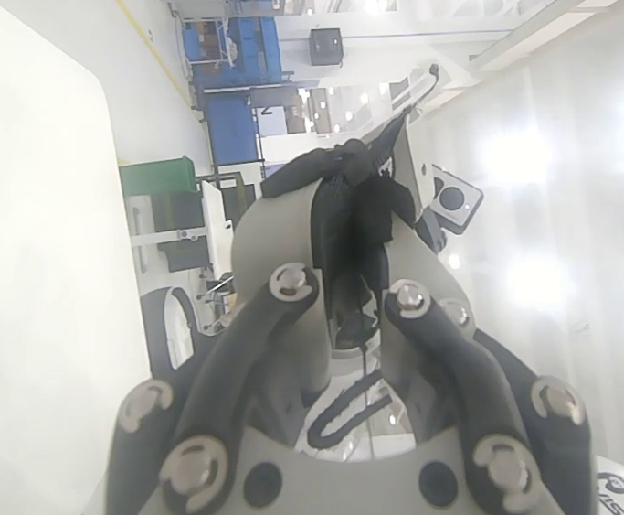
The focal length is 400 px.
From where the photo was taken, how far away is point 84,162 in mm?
665

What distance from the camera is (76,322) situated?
597 millimetres

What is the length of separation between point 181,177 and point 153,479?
2.80m

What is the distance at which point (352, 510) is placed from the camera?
6.6 centimetres

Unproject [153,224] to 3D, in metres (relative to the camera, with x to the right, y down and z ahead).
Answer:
(-1.168, -0.300, 3.271)

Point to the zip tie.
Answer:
(368, 359)

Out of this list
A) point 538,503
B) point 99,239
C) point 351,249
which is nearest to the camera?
point 538,503

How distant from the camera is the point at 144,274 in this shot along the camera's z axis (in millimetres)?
3195

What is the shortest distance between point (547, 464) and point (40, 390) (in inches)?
21.39

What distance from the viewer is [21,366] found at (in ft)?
1.54

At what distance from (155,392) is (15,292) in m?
0.47

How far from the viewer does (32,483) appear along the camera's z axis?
0.47 m

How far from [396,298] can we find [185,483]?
5.1 centimetres

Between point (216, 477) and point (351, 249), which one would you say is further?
point (351, 249)

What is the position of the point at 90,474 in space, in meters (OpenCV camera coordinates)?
(-0.261, 0.252, 0.588)

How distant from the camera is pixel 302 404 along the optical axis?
100mm

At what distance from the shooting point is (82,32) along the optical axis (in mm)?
2530

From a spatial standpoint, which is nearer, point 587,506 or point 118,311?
point 587,506
